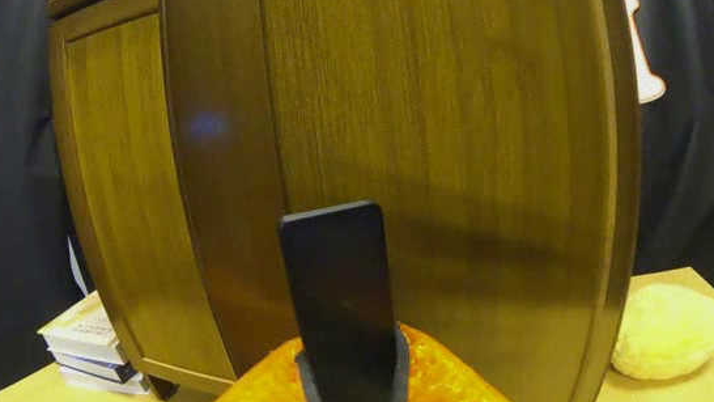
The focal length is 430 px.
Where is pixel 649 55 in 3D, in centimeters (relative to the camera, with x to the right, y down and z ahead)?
(76.4, -40.0, 83.6)

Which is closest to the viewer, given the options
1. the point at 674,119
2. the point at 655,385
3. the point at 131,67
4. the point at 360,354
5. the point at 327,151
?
the point at 360,354

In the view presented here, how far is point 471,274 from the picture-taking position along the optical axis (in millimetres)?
206

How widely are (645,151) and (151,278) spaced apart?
3.667 ft

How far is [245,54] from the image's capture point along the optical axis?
0.470 ft

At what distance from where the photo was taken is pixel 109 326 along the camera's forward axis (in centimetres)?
57.5

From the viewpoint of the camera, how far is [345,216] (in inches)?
4.91

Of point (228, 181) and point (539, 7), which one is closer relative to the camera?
point (228, 181)

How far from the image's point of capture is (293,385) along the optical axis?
10.7 cm

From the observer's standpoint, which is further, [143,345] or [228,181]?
[143,345]

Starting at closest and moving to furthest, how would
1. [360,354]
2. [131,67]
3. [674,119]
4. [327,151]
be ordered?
[360,354] < [327,151] < [131,67] < [674,119]

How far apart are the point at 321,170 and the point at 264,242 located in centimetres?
4.0

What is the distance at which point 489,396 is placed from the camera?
0.10 meters

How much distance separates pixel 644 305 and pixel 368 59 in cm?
57.4

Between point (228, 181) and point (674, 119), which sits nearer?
point (228, 181)

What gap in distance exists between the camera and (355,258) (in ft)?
0.42

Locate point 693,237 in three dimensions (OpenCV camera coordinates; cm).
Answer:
(91.3, 15.0, 87.7)

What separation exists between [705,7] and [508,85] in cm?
106.7

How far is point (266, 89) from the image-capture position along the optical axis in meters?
0.15

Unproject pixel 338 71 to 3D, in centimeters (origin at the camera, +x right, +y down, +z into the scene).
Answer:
(-0.8, -5.9, 16.2)

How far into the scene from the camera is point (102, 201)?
392mm

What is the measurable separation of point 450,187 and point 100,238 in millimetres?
407

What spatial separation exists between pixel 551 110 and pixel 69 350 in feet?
2.47
